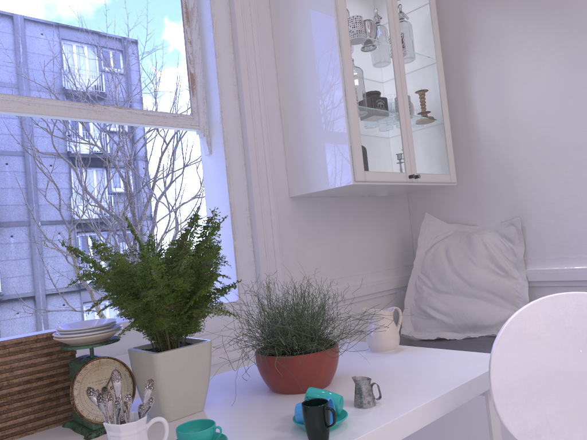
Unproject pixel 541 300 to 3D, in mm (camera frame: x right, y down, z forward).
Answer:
(566, 184, 1160)

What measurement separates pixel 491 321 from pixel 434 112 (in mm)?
1056

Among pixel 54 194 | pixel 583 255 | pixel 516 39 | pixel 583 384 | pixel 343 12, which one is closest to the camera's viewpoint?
pixel 583 384

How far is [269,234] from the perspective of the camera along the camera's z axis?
2229 mm

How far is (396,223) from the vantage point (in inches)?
114

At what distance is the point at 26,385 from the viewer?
1.25 meters

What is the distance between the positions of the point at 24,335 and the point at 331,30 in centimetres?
163

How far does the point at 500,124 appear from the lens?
2.57 m

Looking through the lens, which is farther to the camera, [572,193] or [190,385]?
[572,193]

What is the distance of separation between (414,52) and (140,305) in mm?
1881

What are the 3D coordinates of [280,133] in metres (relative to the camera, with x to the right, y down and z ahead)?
(-0.06, -0.40, 2.35)

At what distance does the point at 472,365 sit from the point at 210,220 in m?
0.86

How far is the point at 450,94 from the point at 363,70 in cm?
81

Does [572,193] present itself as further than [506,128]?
No

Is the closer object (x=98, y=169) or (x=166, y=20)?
(x=166, y=20)

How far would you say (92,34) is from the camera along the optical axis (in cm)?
194

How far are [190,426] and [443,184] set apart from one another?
1869 mm

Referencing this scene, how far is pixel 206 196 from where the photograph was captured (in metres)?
2.28

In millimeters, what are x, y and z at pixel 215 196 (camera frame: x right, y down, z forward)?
(-343, -104, 2231)

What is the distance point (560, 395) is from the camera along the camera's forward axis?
113 centimetres

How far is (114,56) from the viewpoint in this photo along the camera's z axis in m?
1.99

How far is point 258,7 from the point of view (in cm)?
234

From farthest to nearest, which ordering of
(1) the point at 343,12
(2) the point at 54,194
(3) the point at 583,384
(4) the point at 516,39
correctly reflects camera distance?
(2) the point at 54,194, (4) the point at 516,39, (1) the point at 343,12, (3) the point at 583,384
